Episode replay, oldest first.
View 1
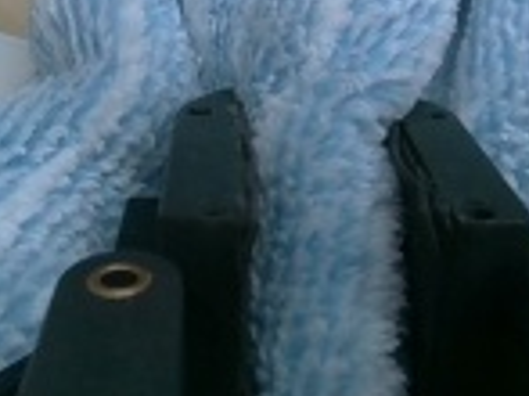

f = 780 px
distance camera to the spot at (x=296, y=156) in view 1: 8.9 centimeters.
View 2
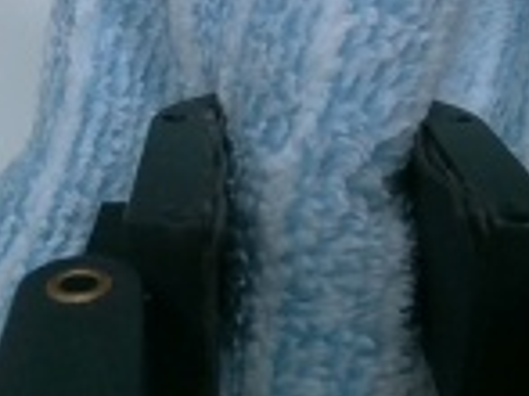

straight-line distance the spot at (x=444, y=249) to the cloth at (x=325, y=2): 3.2 centimeters.
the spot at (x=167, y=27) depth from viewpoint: 10.6 centimeters.
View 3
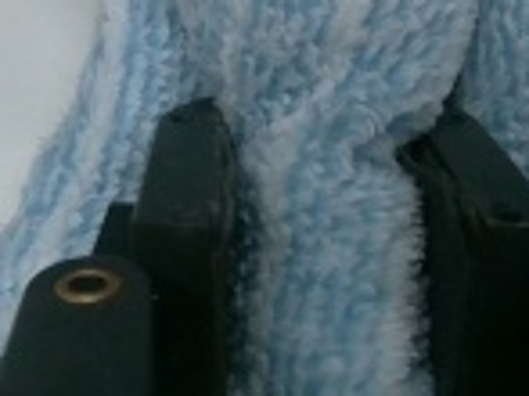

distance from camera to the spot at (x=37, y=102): 13.4 centimeters.
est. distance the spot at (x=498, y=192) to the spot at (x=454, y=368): 1.7 centimeters.
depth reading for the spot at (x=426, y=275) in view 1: 7.9 centimeters.
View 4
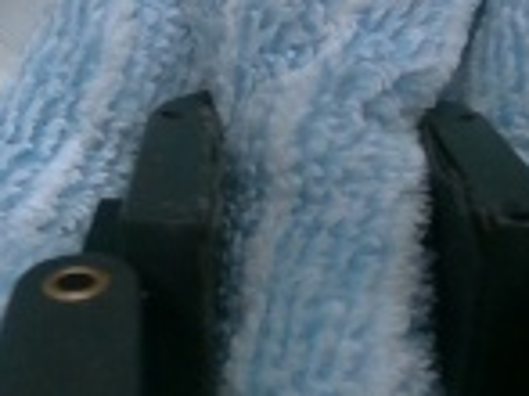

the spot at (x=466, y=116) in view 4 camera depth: 9.3 centimeters.
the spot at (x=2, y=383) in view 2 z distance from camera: 5.8 centimeters.
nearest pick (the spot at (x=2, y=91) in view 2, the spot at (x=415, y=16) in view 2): The spot at (x=415, y=16) in view 2.
